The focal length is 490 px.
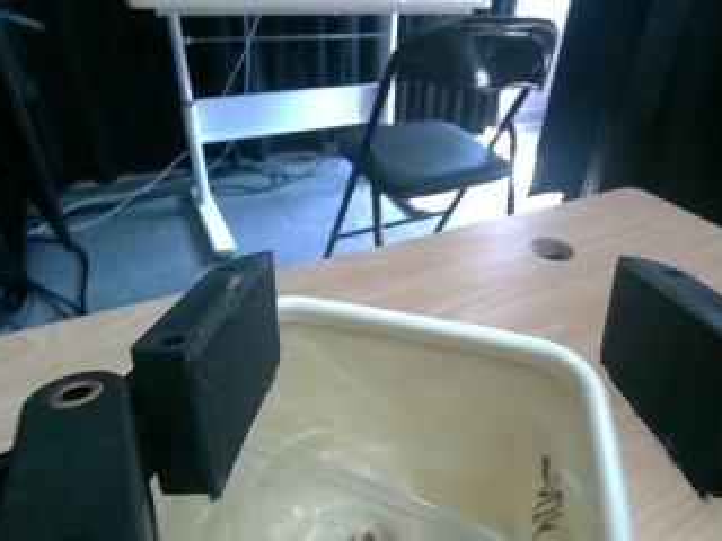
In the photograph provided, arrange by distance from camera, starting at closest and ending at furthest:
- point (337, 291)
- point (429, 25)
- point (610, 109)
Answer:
point (337, 291), point (429, 25), point (610, 109)

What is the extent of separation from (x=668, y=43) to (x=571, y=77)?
267 millimetres

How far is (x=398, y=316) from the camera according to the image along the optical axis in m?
0.22

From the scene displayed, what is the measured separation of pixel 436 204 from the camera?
6.124ft

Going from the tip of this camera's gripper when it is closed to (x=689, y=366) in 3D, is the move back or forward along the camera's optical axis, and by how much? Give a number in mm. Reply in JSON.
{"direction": "back", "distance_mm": 39}

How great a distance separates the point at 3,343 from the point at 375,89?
1.73m

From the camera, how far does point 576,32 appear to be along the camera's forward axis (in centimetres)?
139.7

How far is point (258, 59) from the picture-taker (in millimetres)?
1893

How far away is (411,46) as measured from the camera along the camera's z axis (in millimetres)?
918

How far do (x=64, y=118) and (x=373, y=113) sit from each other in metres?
1.37

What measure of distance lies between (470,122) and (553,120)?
3.177ft

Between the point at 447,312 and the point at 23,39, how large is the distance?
73.24 inches

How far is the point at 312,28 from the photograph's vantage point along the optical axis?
1.91 metres

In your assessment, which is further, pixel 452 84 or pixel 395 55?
pixel 452 84

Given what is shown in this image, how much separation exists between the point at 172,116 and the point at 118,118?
188 mm

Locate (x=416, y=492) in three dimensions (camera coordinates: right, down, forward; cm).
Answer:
(3.1, 12.2, 26.5)

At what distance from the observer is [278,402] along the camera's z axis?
0.25m

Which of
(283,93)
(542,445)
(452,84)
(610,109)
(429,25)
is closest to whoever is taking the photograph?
(542,445)

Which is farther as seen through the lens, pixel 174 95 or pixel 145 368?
pixel 174 95

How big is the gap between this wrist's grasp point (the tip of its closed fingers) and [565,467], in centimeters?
11.8

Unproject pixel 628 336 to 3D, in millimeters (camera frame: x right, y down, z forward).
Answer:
(50, 13, 89)

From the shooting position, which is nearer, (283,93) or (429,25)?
(429,25)

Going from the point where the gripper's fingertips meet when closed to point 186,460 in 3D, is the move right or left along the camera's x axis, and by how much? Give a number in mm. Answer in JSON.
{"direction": "left", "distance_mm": 42}

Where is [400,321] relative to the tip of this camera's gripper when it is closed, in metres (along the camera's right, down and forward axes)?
(0.000, 0.015, 0.107)

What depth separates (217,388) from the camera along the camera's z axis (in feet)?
0.24

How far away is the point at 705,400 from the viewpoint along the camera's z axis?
7.0cm

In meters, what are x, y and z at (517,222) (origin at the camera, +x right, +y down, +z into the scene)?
(0.197, -0.061, 0.600)
